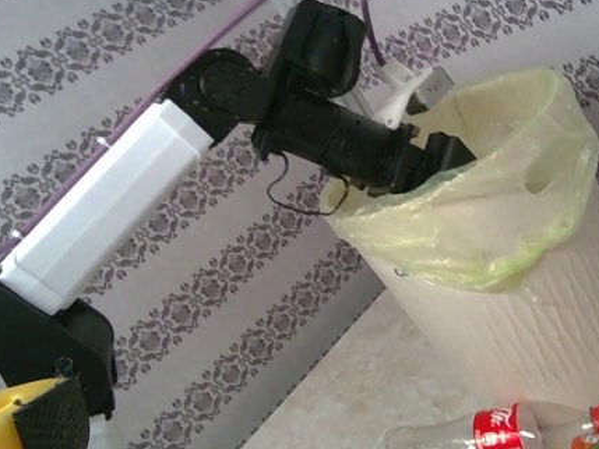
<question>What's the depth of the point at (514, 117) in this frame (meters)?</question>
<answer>roughly 0.600 m</answer>
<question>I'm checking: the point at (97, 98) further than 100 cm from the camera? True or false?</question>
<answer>false</answer>
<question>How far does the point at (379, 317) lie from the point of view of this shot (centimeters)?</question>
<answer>roughly 92.7 cm</answer>
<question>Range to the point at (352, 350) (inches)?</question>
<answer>roughly 35.0 in</answer>
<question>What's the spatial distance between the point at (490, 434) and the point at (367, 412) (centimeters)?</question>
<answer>roughly 25.4 cm</answer>
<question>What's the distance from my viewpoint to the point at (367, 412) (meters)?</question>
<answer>roughly 0.739 m</answer>
